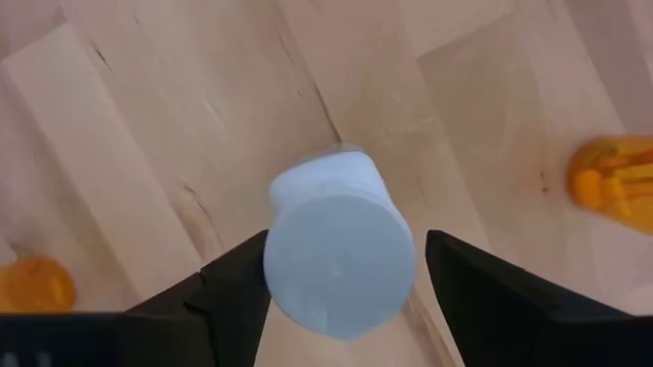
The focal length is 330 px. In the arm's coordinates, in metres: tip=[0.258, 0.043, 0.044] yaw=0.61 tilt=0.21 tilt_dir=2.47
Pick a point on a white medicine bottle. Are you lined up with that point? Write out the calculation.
White medicine bottle: at (339, 267)
Going straight down, the gripper lands at: (355, 241)
Offset right in the image ≈ -0.005 m
Offset up in the image ≈ 0.003 m
Image right, in the arm's axes = (cos(yaw), sin(yaw)) = (cos(0.61), sin(0.61)) = (0.820, 0.573)
Image up, in the arm's axes = (-sin(yaw), cos(yaw)) = (-0.573, 0.820)
Move = offset right × image right + offset up × image up = -0.005 × (0.820, 0.573) + 0.003 × (-0.573, 0.820) = (-0.006, 0.000) m
New position = tip + move = (0.258, 0.043) + (-0.006, 0.000) = (0.252, 0.043) m
Length of the move = √((-0.006)² + 0.000²) = 0.006 m
Lined up (within 0.02 m)? 0.006 < 0.02, so yes
